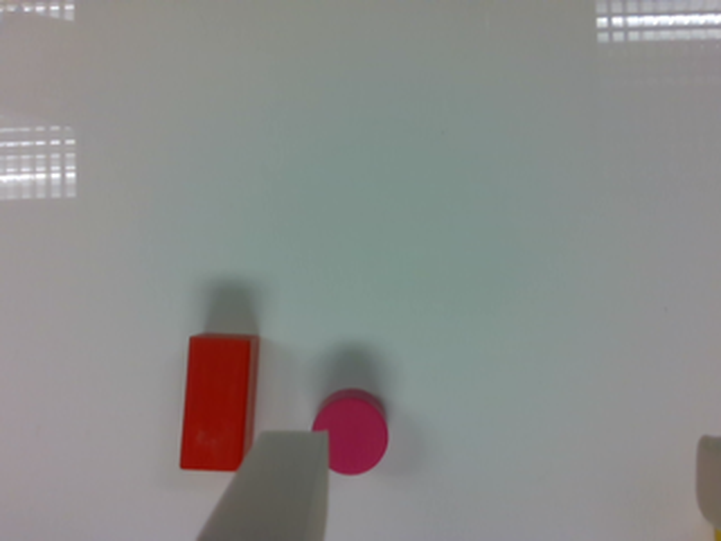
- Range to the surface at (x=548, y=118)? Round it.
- Its depth is about 34 cm.
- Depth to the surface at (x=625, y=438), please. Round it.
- 33 cm.
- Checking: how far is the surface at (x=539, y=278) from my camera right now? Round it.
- Somewhere near 34 cm.
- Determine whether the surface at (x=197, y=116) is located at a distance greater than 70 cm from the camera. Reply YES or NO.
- NO
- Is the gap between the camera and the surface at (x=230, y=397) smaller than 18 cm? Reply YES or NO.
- NO
